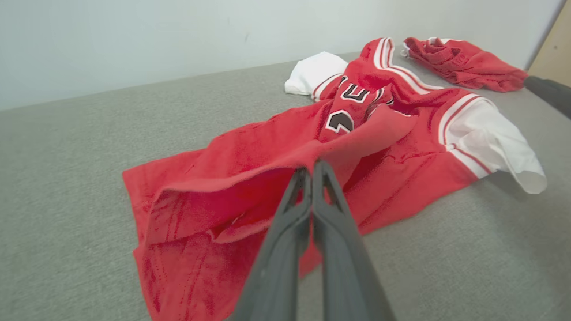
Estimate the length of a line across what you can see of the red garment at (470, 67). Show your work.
Actual span ≈ 20.1 cm
Edges: (408, 37), (516, 89)
Span in the image = sqrt((516 - 408)^2 + (89 - 37)^2) = 120 px
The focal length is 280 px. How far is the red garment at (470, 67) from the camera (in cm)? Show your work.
Distance = focal length * actual span / span in the image = 280 * 20.1 / 120 = 46.9 cm
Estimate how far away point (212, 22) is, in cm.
53.3
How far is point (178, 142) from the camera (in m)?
0.29
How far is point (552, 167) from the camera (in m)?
0.32
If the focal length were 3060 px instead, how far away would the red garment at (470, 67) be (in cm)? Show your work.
Distance = focal length * actual span / span in the image = 3060 * 20.1 / 120 = 512.6 cm
